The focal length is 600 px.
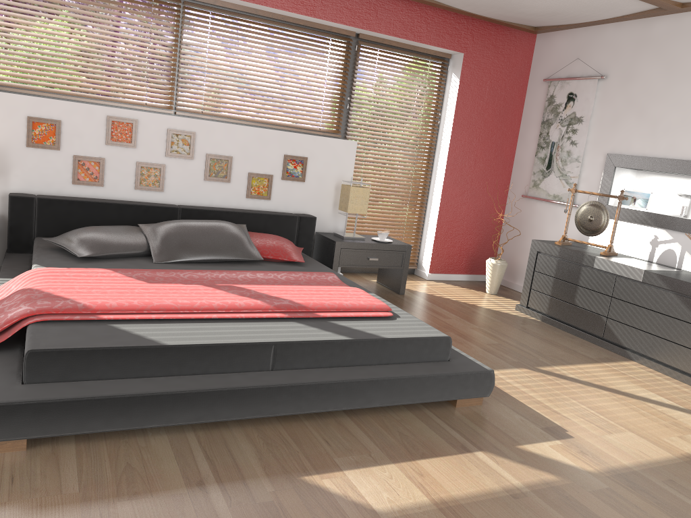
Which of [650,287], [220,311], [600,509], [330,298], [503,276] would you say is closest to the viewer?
[600,509]

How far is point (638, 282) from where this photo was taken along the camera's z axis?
13.2 feet

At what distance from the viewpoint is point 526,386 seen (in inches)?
128

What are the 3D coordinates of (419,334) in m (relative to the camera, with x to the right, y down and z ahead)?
(0.36, 0.37, 2.88)

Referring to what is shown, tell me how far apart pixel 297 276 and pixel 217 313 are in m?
0.94

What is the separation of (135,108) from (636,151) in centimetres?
385

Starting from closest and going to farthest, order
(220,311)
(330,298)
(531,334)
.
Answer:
1. (220,311)
2. (330,298)
3. (531,334)

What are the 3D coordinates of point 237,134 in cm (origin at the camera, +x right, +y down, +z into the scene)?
(-82, -94, 454)

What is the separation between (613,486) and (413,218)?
3.68 metres

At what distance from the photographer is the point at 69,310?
8.03 ft

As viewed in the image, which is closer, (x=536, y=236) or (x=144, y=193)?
(x=144, y=193)

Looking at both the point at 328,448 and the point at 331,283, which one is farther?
the point at 331,283

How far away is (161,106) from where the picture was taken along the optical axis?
14.8ft

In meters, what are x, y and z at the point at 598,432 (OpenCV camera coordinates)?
(1.18, 0.81, 2.80)

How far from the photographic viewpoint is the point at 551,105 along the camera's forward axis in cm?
546

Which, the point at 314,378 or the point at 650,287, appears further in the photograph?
the point at 650,287

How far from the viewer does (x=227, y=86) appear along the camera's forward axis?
4764 mm

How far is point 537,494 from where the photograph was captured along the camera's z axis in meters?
2.18

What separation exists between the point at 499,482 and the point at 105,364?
153 centimetres

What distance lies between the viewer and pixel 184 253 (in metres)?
3.70

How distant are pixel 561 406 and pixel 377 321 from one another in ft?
3.39

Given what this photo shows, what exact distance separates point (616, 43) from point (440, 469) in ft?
13.4

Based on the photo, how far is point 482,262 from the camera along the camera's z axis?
237 inches
